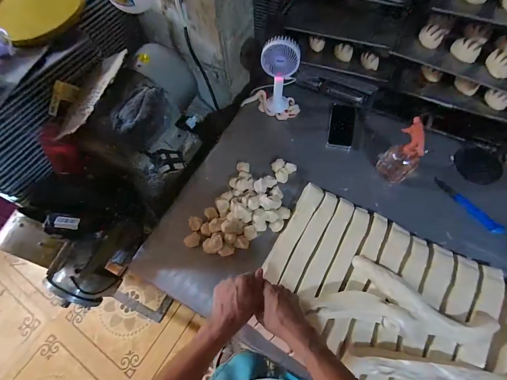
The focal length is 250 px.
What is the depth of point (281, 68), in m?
0.738
